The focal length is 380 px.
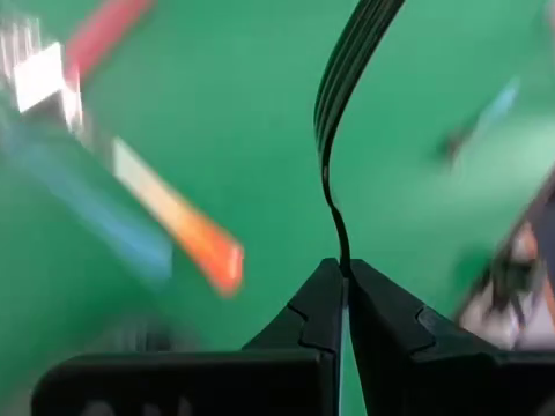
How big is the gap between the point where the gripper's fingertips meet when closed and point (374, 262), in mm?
226

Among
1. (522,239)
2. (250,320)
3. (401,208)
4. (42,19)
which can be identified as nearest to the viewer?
(42,19)

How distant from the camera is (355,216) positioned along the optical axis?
31.2 cm

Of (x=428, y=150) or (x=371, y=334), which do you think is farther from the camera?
(x=428, y=150)

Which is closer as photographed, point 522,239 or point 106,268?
point 106,268

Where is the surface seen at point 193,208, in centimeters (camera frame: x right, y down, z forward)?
(-5.3, 0.0, 24.5)

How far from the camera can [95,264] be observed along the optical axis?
21.5cm

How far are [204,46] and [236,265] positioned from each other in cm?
14.5

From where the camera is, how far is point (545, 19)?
45.0 centimetres

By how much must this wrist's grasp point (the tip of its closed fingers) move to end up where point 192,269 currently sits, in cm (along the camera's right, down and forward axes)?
(-7.3, 1.9, 13.6)

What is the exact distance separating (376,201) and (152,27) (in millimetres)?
212

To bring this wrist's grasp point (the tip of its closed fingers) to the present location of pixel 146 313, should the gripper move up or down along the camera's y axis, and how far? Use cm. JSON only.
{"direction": "down", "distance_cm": 4.3}

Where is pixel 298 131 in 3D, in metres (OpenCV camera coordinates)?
(0.017, -0.058, 0.283)

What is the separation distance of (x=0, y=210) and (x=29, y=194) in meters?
0.01

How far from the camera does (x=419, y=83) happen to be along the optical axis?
34.4 centimetres

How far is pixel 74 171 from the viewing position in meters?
0.21

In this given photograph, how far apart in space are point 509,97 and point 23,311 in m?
0.49

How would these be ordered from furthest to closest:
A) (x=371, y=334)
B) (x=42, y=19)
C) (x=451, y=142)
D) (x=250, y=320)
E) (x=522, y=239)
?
1. (x=522, y=239)
2. (x=451, y=142)
3. (x=250, y=320)
4. (x=42, y=19)
5. (x=371, y=334)

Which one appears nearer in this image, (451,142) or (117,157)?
(117,157)

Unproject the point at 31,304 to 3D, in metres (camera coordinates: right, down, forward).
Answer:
(-0.125, 0.049, 0.201)

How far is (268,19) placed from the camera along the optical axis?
0.27 meters

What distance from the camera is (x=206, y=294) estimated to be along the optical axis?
0.819 feet

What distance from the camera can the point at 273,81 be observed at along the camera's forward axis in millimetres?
272

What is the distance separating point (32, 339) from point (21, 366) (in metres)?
0.01

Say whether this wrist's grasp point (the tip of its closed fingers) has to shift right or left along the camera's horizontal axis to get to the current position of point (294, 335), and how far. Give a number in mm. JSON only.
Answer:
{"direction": "left", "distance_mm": 17}

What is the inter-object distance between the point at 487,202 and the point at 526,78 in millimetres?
173

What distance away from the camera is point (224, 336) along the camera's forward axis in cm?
25.8
